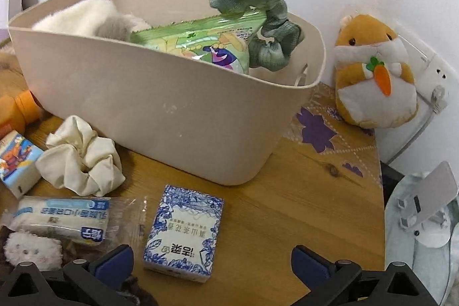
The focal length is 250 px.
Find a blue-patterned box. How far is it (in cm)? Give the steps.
Location: (184, 232)
Opposite edges: (152, 225), (216, 242)
Size in pixels = √((216 − 152)² + (242 − 225)²) = 66 px
Physical size ≈ 4.6 cm
Depth = focal length × physical size ÷ size in pixels = 250 × 4.6 ÷ 66 = 17.4 cm
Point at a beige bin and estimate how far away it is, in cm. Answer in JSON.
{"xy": [164, 116], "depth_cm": 15.9}
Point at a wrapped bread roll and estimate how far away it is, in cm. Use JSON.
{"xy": [61, 219], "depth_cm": 14.9}
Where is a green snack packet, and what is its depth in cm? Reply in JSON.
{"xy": [204, 40], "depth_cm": 16.8}
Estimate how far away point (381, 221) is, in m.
0.242
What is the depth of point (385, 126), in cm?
29.8
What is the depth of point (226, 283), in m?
0.177
